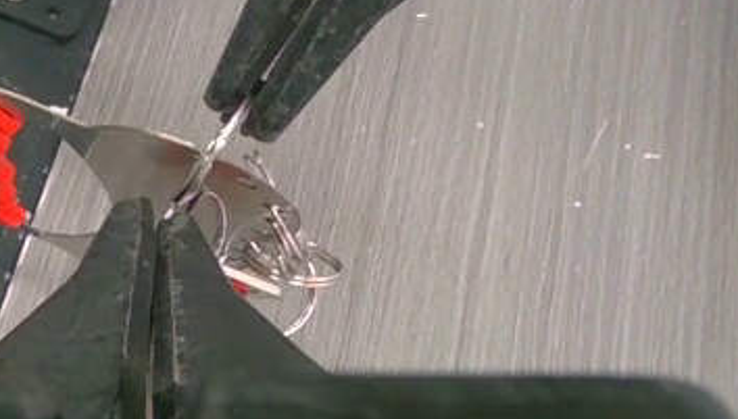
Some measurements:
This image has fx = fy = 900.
Determine the distance from the surface at (659,99) to the surface at (336,155). In centimetres, please.
approximately 22.9 centimeters
Are the camera and the surface at (209,9) separated by more than 24 centimeters?
yes
As seen in the photo, which lies farther from the camera: the surface at (336,155) or the surface at (659,99)?
the surface at (659,99)
If I drew a straight line from the surface at (649,119) to the surface at (315,409), how long would it be in centimetres?
approximately 58.1 centimeters
